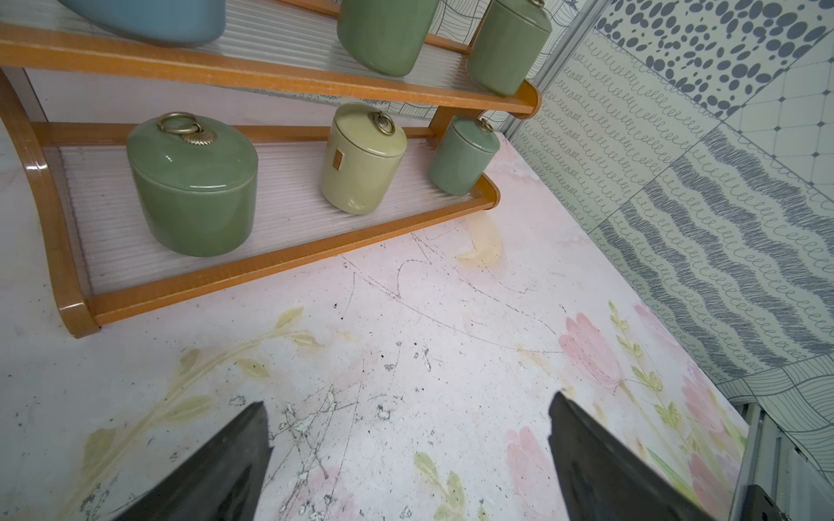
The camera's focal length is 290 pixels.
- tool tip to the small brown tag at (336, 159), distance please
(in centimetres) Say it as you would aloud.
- Twenty-six centimetres.
